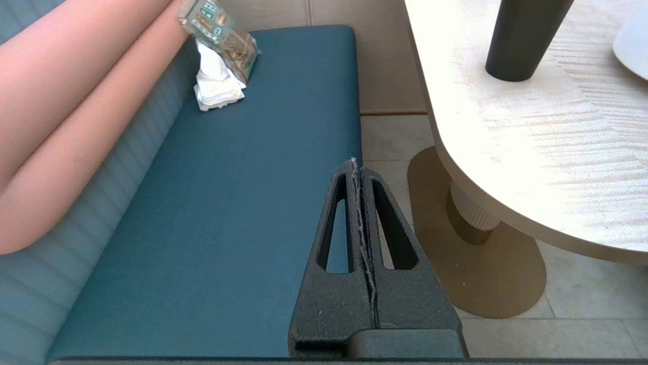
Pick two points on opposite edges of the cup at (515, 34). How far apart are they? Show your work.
Real size ≈ 6.7 cm
Opposite edges: (494, 29), (550, 43)
Size in the image = sqrt((550 - 494)^2 + (43 - 29)^2) = 58 px
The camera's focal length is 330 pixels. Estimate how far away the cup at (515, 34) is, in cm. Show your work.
Distance from the camera = focal length * real size / size in the image = 330 * 6.7 / 58 = 38.1 cm
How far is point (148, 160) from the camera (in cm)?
76.1
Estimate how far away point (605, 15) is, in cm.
54.9
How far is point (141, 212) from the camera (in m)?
0.667
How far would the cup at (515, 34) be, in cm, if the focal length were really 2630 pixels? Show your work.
Distance from the camera = focal length * real size / size in the image = 2630 * 6.7 / 58 = 303.8 cm
